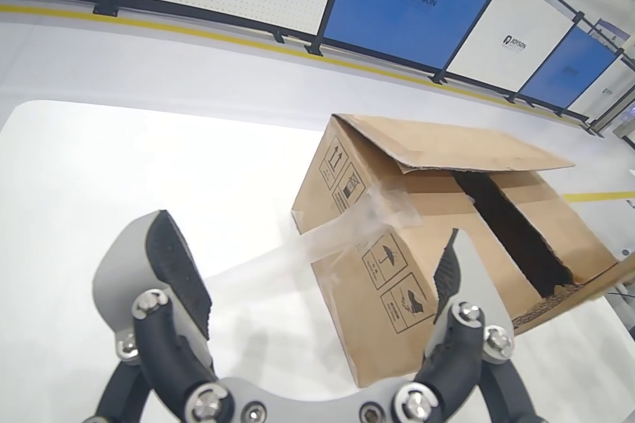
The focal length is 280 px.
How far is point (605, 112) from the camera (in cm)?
406.9
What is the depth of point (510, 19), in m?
2.544
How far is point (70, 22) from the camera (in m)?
1.551
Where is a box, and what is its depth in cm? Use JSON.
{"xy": [379, 286], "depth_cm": 23.7}
